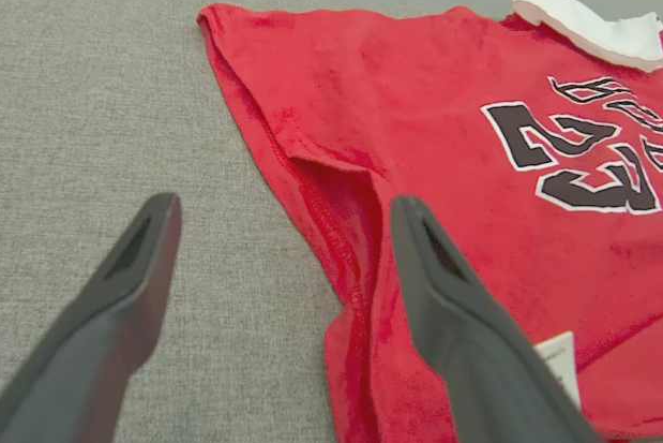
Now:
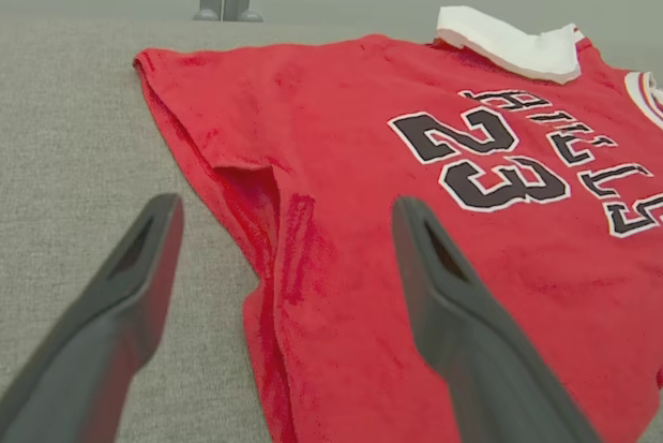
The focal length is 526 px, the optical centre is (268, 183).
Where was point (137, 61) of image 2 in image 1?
[203, 17]
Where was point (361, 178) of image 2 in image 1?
[456, 186]
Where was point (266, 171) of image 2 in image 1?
[354, 169]
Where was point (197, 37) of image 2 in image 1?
out of view
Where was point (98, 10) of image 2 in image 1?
out of view
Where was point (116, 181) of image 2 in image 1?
[177, 161]
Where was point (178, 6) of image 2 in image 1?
out of view
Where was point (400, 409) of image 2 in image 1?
out of view
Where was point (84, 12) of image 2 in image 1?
out of view
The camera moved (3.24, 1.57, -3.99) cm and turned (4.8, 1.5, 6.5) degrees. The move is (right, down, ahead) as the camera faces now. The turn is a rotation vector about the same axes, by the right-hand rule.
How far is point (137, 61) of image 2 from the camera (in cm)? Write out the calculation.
Match in image 1: (203, 17)
Lens distortion: small
Without the rotation = (203, 17) rotated by (-4.8, -1.5, -6.5) degrees = (175, 73)
Shift in x = 175 - 137 = 38 px
Pixels from centre = 175 - 268 = -93 px
Depth = (focal length * move right - pixels from centre * move ahead) / shift = (526 * 3.24 - (-93) * (-3.99)) / 38 = (1704.24 - 371.07) / 38 = 1333.17 / 38 = 35.1 cm
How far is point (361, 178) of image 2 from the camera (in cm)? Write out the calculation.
Match in image 1: (456, 186)
Lens distortion: small
Without the rotation = (456, 186) rotated by (-4.8, -1.5, -6.5) degrees = (443, 209)
Shift in x = 443 - 361 = 82 px
Pixels from centre = 443 - 268 = 175 px
Depth = (focal length * move right - pixels from centre * move ahead) / shift = (526 * 3.24 - 175 * (-3.99)) / 82 = (1704.24 - (-698.25)) / 82 = 2402.49 / 82 = 29.3 cm
